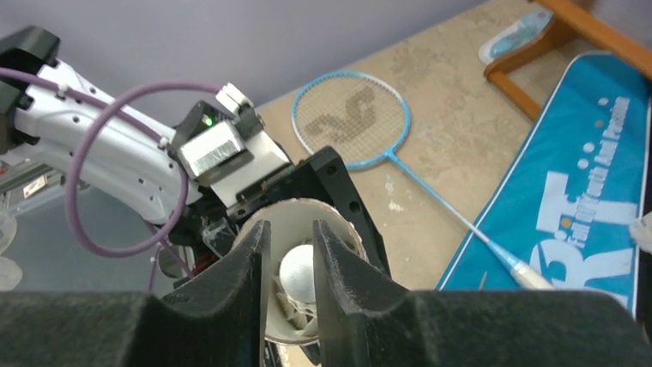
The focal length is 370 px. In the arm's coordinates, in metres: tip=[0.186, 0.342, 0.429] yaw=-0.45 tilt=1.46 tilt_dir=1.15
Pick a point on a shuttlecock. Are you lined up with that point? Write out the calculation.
Shuttlecock: at (297, 263)
Spot straight below the gripper: (381, 358)
Error right in the image ≈ -0.003 m
Error up in the image ≈ -0.008 m (measured parallel to the ground, though from here the point appears above the landing spot)
Image right, in the arm's axes = (cos(yaw), sin(yaw)) = (cos(-0.45), sin(-0.45)) = (0.900, -0.435)
Image up, in the arm's axes = (-sin(yaw), cos(yaw)) = (0.435, 0.900)
Move = error right × image right + error up × image up = -0.003 × (0.900, -0.435) + (-0.008) × (0.435, 0.900) = (-0.006, -0.006) m
Target = tip + move = (0.186, 0.342) + (-0.006, -0.006) = (0.180, 0.336) m
Distance to move = √((-0.006)² + (-0.006)²) = 0.008 m
Lined up (within 0.02 m)? 0.008 < 0.02, so yes
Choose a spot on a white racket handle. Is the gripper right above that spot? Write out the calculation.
White racket handle: at (527, 276)
Spot straight below the gripper: (381, 358)
Error right in the image ≈ 0.192 m
Error up in the image ≈ 0.083 m
Image right, in the arm's axes = (cos(yaw), sin(yaw)) = (cos(-0.45), sin(-0.45)) = (0.900, -0.435)
Image up, in the arm's axes = (-sin(yaw), cos(yaw)) = (0.435, 0.900)
Move = error right × image right + error up × image up = 0.192 × (0.900, -0.435) + 0.083 × (0.435, 0.900) = (0.209, -0.009) m
Target = tip + move = (0.186, 0.342) + (0.209, -0.009) = (0.395, 0.333) m
Distance to move = √(0.209² + (-0.009)²) = 0.209 m
Lined up (within 0.02 m)? 0.209 ≥ 0.02, so no
